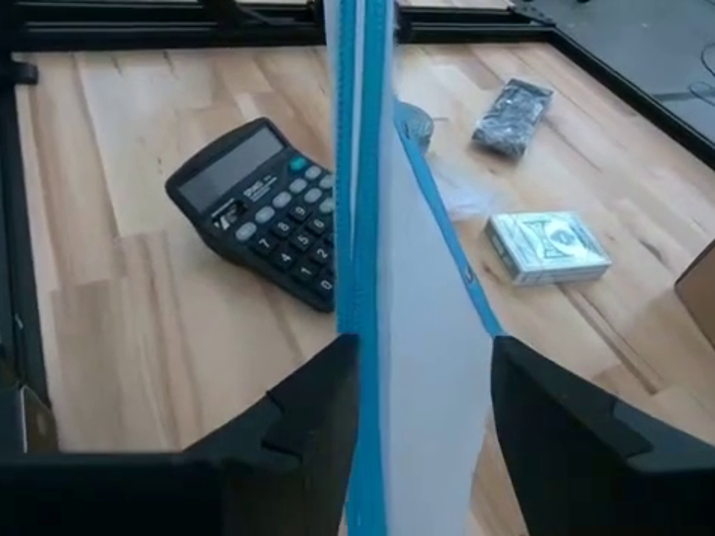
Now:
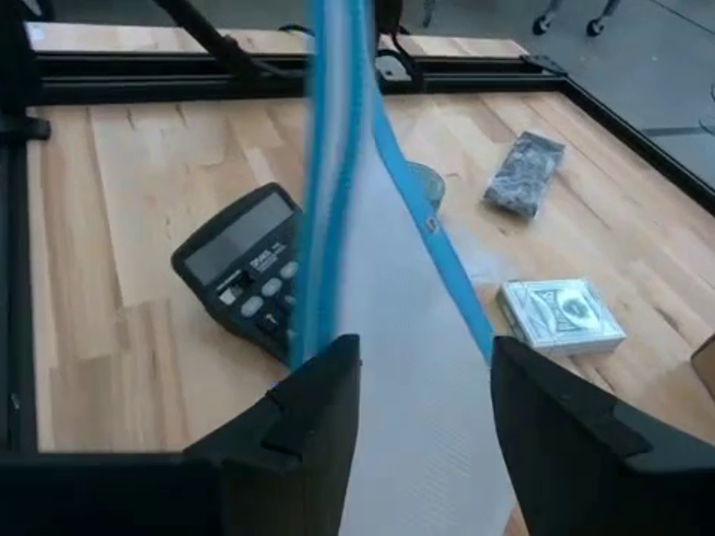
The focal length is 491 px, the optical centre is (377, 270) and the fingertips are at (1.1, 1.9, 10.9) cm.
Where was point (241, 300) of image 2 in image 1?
[235, 226]
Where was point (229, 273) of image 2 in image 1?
[223, 201]
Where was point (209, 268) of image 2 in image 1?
[204, 197]
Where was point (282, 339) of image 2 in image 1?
[276, 262]
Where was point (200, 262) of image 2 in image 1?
[194, 190]
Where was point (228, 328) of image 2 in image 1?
[223, 256]
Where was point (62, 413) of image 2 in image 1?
[65, 332]
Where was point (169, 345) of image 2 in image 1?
[166, 272]
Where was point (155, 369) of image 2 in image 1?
[154, 293]
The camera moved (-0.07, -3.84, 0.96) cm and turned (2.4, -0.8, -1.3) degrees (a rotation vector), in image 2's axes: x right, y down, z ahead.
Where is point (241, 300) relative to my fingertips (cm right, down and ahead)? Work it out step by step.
In image 1: (235, 226)
Lens distortion: small
Without the rotation = (235, 226) rotated by (-2.4, 0.8, 1.3) degrees = (244, 244)
Disparity in y = 244 - 300 = -56 px
Pixels from centre = 244 - 270 = -26 px
Depth = (focal length * move down - pixels from centre * move ahead) / disparity = (491 * (-3.84) - (-26) * 0.96) / (-56) = (-1885.44 - (-24.96)) / (-56) = -1860.48 / (-56) = 33.2 cm
Right of the camera = (x - centre x) * depth / focal length = (241 - 377) * 33.2 / 491 = -9.2 cm
Down from the camera = (y - centre y) * depth / focal length = (300 - 270) * 33.2 / 491 = 2.0 cm
Offset = (right, down, depth) - fingertips = (-9.2, 2.0, 33.2) - (1.1, 1.9, 10.9) = (-10.3, 0.1, 22.3) cm
If I closed now, would that point be between the fingertips? no
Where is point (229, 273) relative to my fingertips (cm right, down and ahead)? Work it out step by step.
In image 1: (223, 201)
Lens distortion: small
Without the rotation = (223, 201) rotated by (-2.4, 0.8, 1.3) degrees = (233, 219)
Disparity in y = 219 - 273 = -54 px
Pixels from centre = 219 - 270 = -51 px
Depth = (focal length * move down - pixels from centre * move ahead) / disparity = (491 * (-3.84) - (-51) * 0.96) / (-54) = (-1885.44 - (-48.96)) / (-54) = -1836.48 / (-54) = 34.0 cm
Right of the camera = (x - centre x) * depth / focal length = (229 - 377) * 34.0 / 491 = -10.2 cm
Down from the camera = (y - centre y) * depth / focal length = (273 - 270) * 34.0 / 491 = 0.2 cm
Offset = (right, down, depth) - fingertips = (-10.2, 0.2, 34.0) - (1.1, 1.9, 10.9) = (-11.3, -1.7, 23.1) cm
If I closed now, would that point be between the fingertips? no
